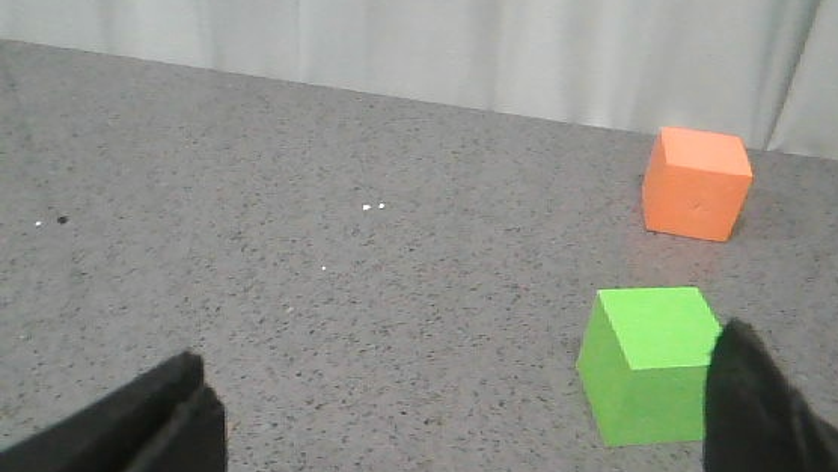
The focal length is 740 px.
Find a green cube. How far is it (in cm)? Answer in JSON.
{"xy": [651, 337], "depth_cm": 38.7}
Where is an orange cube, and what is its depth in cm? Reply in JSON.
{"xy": [698, 177], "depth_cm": 53.6}
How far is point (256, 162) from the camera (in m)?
0.589
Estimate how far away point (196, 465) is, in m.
0.091
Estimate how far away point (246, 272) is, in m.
0.486
